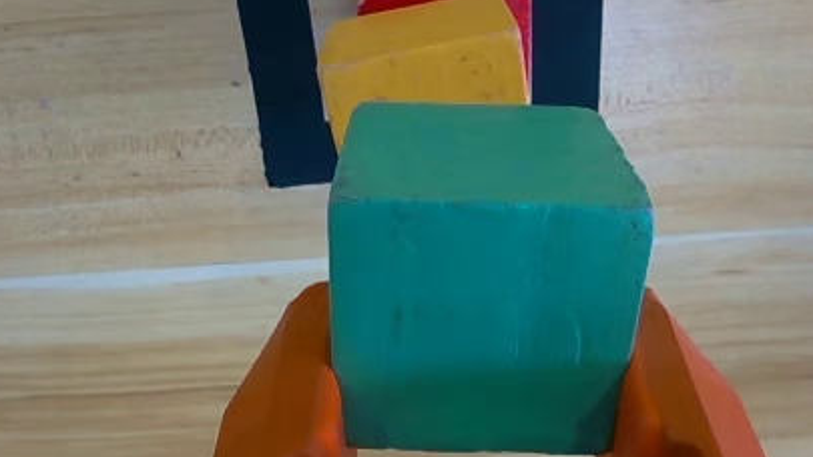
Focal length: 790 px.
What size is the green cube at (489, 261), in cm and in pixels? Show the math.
Real size ≈ 5.5 cm
Opposite edges: (486, 452), (493, 100)
Size in pixels = √((493 − 486)² + (452 − 100)²) = 352 px
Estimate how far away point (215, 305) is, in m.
0.270
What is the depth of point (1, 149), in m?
0.242
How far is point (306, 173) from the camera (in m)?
0.245
